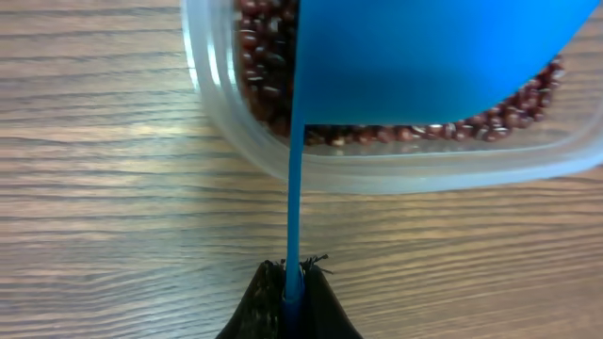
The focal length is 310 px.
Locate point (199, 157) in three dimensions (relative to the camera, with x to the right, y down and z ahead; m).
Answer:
(-0.049, -0.005, 0.151)

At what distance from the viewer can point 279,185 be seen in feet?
0.527

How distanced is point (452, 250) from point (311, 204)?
96mm

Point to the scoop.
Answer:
[425, 56]

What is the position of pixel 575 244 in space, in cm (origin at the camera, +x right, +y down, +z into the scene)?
(18.8, 5.2, 20.7)

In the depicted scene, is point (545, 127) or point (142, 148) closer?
point (142, 148)

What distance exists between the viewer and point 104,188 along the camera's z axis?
14.4cm

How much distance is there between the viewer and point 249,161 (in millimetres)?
156

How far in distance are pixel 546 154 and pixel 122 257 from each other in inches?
9.96

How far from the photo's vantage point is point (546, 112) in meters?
0.186

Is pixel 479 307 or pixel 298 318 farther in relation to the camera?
pixel 479 307

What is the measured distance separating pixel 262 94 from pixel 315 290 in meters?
0.068

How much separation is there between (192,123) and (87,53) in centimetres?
5.4

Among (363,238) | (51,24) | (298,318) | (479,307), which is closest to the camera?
(298,318)

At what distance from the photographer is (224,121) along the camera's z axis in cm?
15.1

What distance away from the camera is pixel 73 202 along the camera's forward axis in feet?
0.467

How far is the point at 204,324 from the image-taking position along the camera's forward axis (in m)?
0.164

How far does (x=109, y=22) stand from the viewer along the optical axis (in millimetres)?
135
